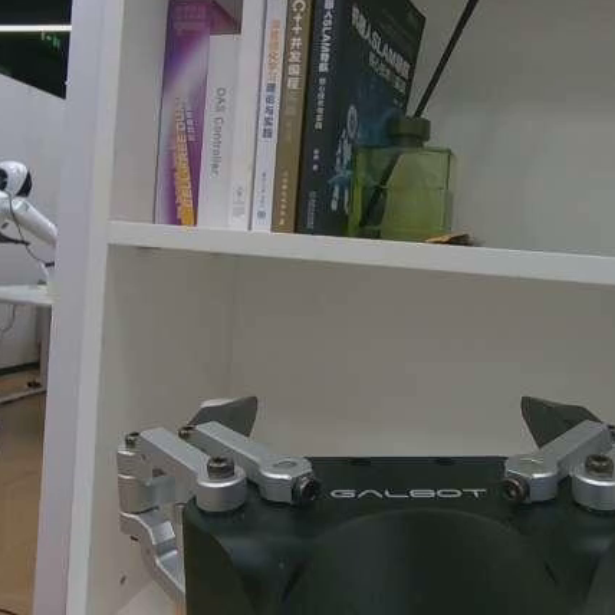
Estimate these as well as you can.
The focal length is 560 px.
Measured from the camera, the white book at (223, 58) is 478 mm away.
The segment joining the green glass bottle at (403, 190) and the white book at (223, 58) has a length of 190 mm.
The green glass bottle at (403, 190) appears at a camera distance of 500 mm.
